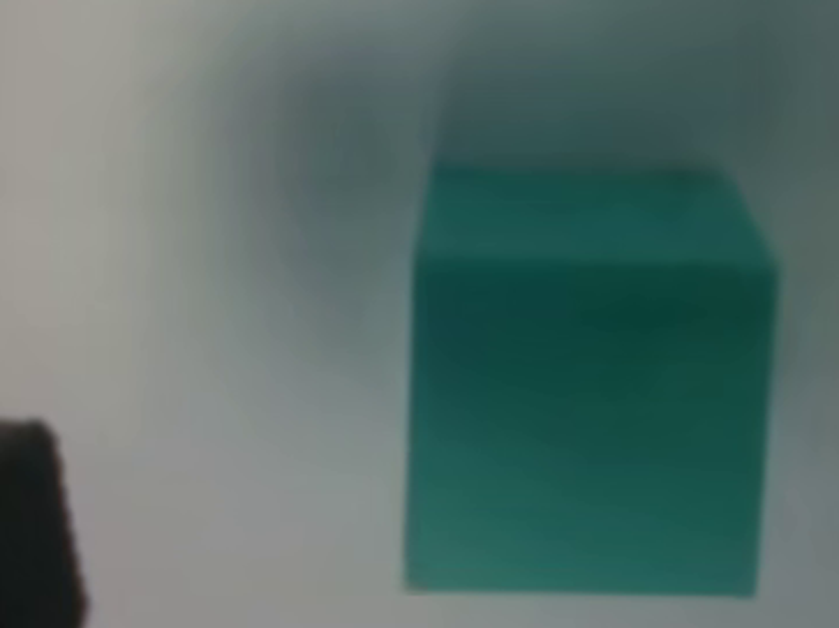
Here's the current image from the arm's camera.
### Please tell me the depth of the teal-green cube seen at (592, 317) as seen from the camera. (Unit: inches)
5.7 inches

